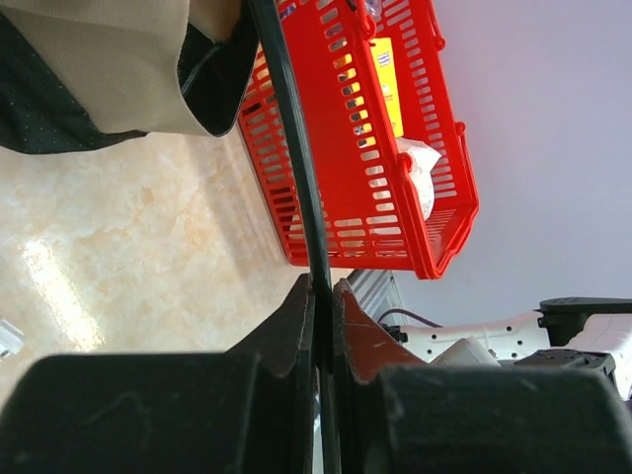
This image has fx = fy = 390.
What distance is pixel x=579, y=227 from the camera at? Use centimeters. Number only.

67.0

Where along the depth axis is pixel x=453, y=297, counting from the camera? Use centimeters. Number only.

83.8

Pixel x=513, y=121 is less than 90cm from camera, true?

yes

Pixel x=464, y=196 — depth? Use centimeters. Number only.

69.6

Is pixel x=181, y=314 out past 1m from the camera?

no

